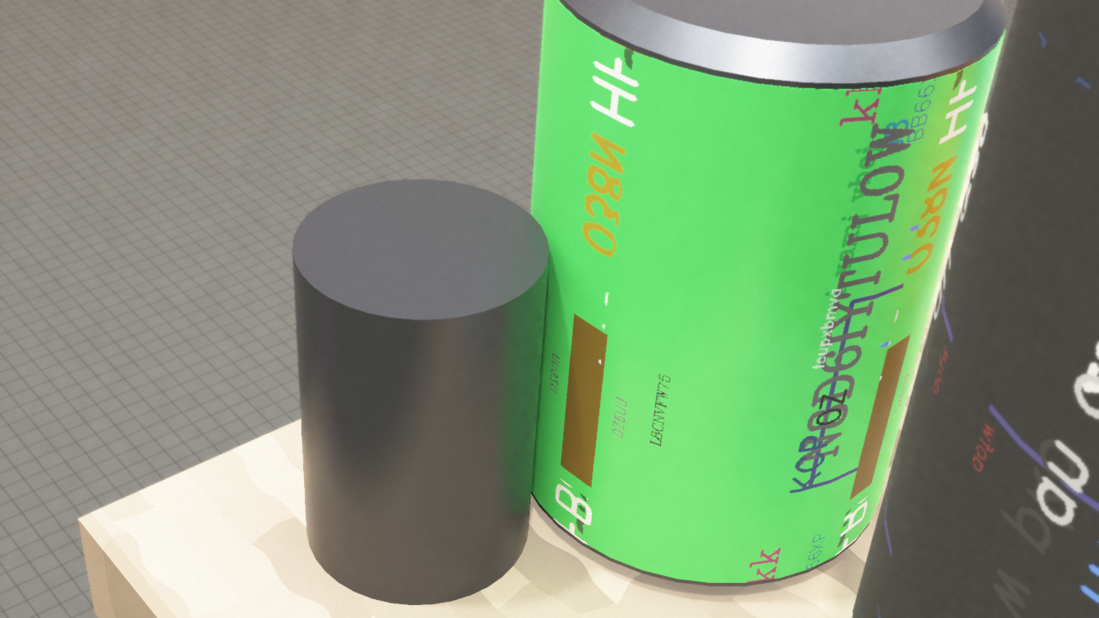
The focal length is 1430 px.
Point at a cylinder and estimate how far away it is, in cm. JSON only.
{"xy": [418, 385], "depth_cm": 22.9}
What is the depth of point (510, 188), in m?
1.991
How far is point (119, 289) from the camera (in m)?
1.739
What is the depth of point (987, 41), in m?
0.216
